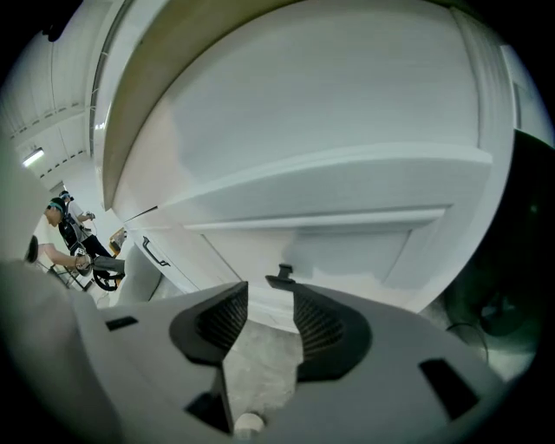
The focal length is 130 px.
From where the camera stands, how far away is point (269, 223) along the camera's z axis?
9.0 cm

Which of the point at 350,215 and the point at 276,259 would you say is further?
the point at 276,259

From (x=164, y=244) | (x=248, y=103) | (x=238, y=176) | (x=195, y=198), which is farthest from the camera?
(x=164, y=244)

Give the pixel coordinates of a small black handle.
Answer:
(279, 277)

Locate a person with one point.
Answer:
(63, 238)

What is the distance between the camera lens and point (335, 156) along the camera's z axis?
0.171ft

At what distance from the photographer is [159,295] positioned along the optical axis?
0.91 metres

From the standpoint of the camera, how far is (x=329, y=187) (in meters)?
0.06

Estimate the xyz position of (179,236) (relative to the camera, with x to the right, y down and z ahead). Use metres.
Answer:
(-0.142, 0.022, 0.174)

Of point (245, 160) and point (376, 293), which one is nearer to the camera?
point (245, 160)

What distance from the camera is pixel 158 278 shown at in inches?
41.80

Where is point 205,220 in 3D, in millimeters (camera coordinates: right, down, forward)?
(-67, -1, 120)

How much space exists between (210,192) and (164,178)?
6.7 cm

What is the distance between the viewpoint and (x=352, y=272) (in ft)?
0.33

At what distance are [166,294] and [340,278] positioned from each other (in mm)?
1450

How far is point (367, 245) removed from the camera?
0.254 feet

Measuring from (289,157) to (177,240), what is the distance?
0.730ft

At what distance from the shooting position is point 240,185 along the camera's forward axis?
0.260 ft

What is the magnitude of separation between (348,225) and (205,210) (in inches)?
4.40
